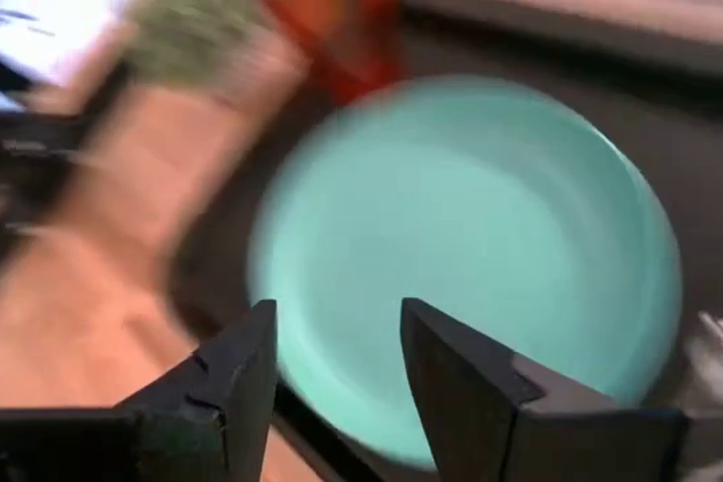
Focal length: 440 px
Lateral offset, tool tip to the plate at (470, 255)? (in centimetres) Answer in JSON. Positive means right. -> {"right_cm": 11}
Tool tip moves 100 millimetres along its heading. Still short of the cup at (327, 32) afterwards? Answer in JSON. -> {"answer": true}
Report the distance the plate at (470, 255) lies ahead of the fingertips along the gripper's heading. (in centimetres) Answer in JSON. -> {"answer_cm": 18}
